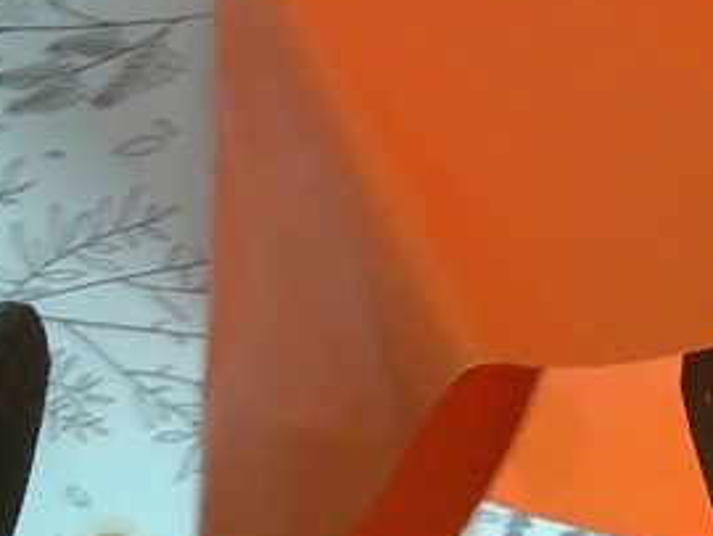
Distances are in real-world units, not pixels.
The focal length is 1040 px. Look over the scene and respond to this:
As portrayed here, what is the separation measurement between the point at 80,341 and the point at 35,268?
0.018 metres

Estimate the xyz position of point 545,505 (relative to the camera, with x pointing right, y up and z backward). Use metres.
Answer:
(0.044, -0.055, -0.247)

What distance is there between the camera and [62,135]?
19.9 centimetres

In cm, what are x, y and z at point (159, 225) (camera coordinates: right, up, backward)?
(-3.9, 0.9, -20.8)

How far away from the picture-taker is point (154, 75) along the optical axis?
200 mm

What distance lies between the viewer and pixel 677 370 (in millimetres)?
245

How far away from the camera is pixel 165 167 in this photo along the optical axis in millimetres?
205

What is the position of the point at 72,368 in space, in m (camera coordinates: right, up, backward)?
(-0.057, -0.020, -0.211)

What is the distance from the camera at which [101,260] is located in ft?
0.679

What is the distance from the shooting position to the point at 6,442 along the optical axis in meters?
0.137

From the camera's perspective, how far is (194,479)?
224 mm

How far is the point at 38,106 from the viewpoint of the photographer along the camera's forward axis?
0.196m

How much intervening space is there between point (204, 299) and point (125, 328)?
1.7 centimetres

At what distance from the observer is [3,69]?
0.193 m
